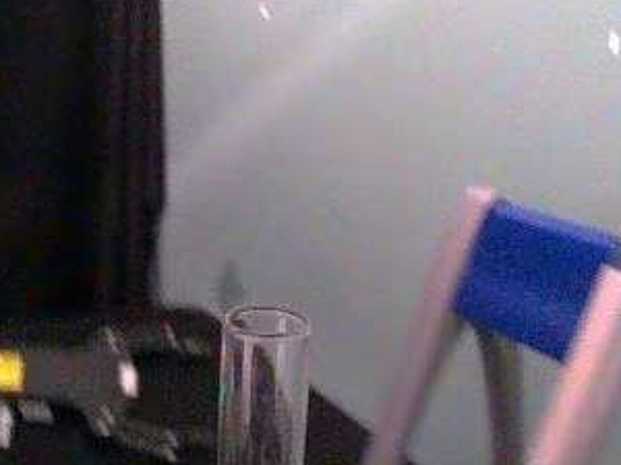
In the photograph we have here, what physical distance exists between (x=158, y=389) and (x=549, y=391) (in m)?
0.394

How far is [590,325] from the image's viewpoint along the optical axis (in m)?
0.377

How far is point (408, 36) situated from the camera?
2.255 feet

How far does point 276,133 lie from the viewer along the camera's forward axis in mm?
873

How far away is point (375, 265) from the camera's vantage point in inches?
29.52

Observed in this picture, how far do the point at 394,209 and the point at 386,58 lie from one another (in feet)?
0.427

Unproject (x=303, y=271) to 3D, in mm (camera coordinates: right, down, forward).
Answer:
(-9, 41, 852)

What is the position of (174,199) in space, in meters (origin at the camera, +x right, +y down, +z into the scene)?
(-0.186, -0.045, 1.105)

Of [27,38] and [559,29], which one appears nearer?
[559,29]

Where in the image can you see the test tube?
[265,441]

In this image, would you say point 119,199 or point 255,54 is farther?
point 119,199

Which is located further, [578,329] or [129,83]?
[129,83]

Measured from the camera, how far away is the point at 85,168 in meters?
1.099

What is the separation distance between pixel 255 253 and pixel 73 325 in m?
0.231

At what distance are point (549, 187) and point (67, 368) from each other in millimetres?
346

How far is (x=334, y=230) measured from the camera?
0.799 m

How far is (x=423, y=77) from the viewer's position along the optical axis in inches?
26.67

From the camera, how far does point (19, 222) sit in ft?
3.488
